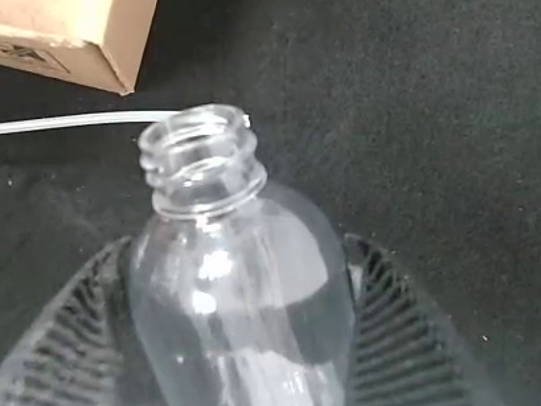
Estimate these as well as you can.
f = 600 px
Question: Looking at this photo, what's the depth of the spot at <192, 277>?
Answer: 0.106 m.

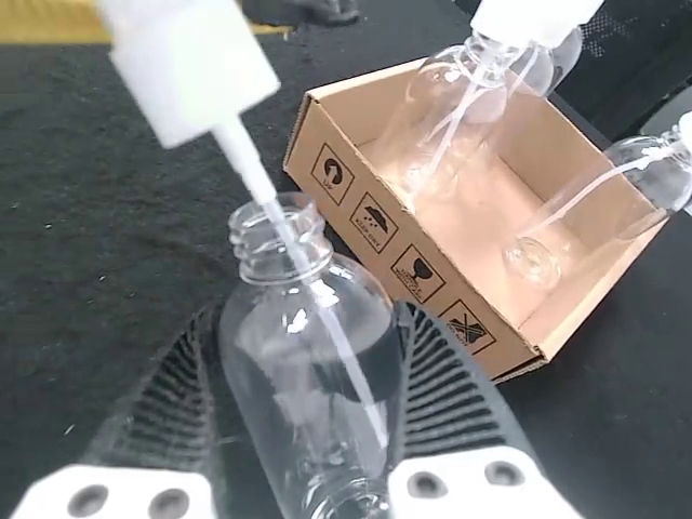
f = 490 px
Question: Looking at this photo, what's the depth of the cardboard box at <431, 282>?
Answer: 0.215 m.

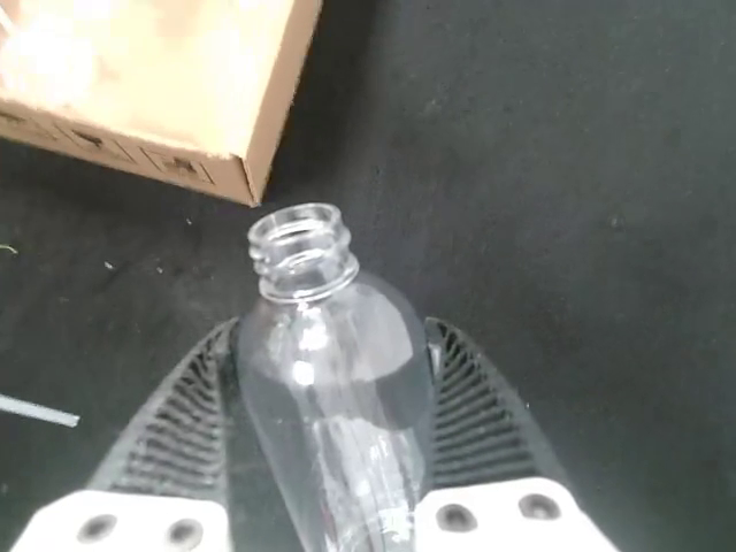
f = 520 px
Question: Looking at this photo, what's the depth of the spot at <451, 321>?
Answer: 0.216 m.

